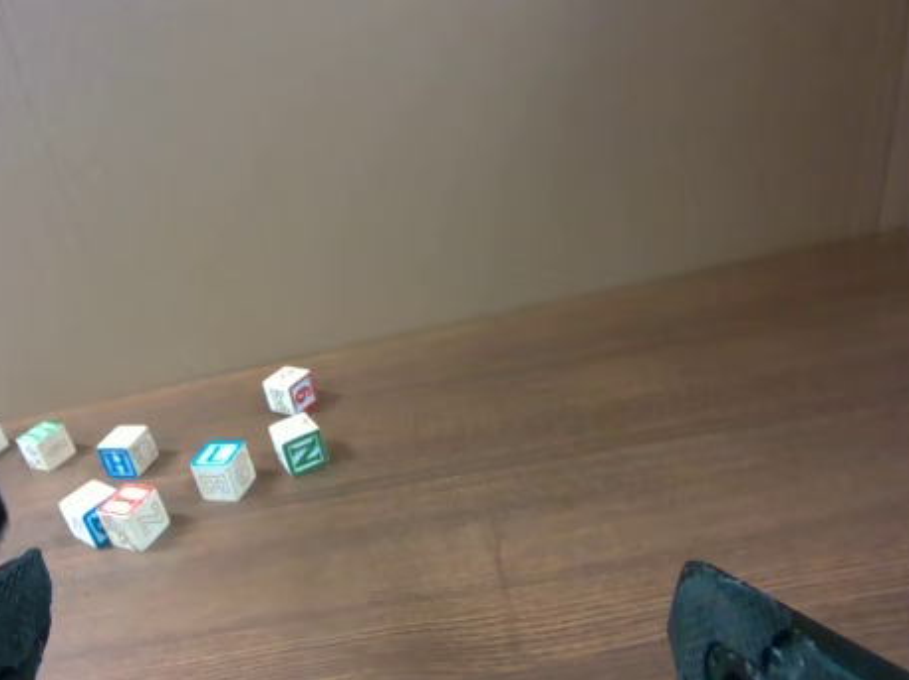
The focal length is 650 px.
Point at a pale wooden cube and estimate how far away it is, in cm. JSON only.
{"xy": [135, 516], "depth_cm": 41.1}
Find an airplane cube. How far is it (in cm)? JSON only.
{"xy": [223, 472], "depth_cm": 43.5}
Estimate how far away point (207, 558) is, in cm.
39.6
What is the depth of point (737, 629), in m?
0.08
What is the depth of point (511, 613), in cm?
31.2
